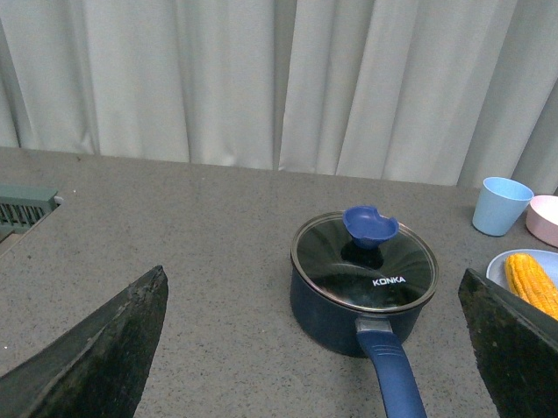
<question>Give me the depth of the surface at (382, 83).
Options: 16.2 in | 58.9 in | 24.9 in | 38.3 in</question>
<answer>24.9 in</answer>
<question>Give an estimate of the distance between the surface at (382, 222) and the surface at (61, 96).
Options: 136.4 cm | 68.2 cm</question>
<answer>68.2 cm</answer>
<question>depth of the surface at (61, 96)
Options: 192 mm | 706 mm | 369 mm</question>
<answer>706 mm</answer>
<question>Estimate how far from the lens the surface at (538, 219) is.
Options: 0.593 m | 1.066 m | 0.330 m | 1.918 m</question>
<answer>0.593 m</answer>
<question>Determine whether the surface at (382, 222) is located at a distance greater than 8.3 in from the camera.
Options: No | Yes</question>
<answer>Yes</answer>
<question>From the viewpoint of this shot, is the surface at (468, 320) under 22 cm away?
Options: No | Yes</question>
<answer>Yes</answer>
